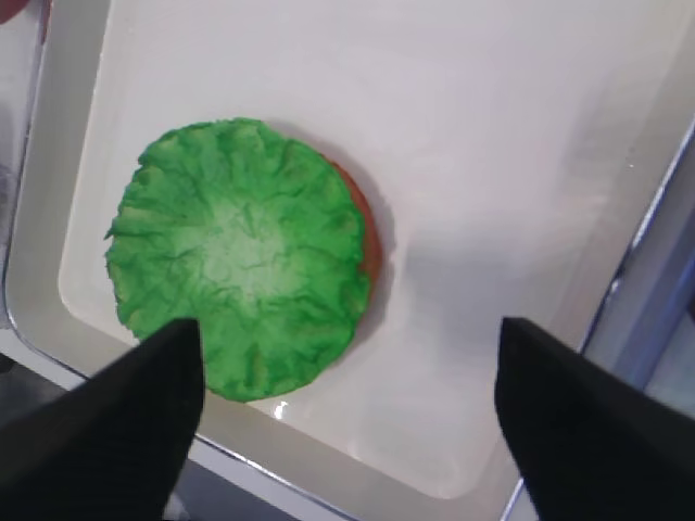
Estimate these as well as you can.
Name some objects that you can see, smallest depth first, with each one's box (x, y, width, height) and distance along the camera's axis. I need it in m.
1. white plastic tray: [9, 0, 686, 521], 0.204 m
2. green toy lettuce: [106, 118, 264, 284], 0.214 m
3. orange toy patty: [327, 160, 56, 136], 0.217 m

